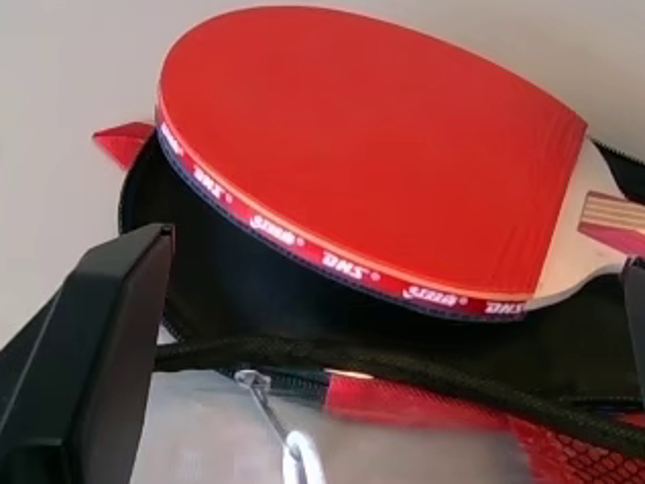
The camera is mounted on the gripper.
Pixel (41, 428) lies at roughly 80 mm from the camera.
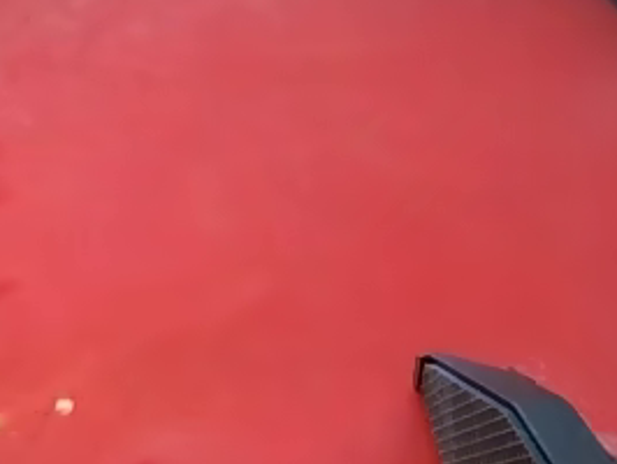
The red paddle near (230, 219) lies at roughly 137 mm from the camera.
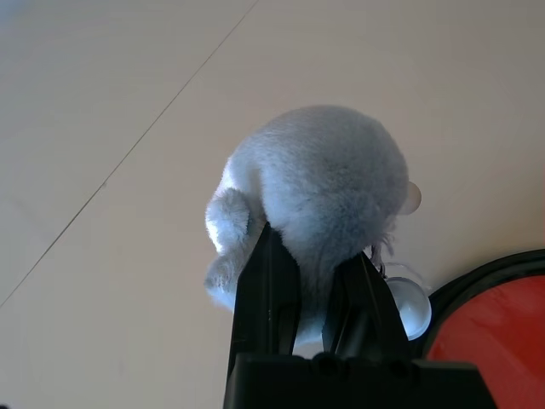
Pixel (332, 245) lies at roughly 101 mm from the camera.
